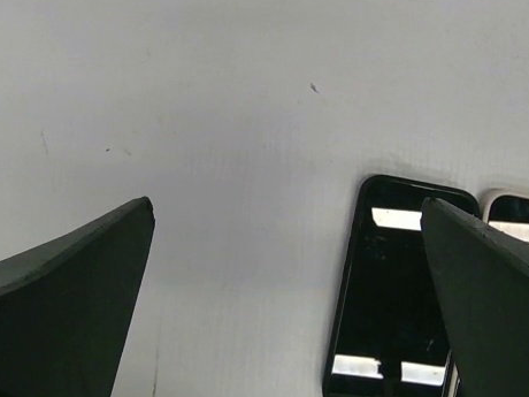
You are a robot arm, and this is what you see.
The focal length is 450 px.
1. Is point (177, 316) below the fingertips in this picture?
Yes.
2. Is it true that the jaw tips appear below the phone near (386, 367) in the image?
No.
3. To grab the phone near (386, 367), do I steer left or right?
It's right for the phone near (386, 367).
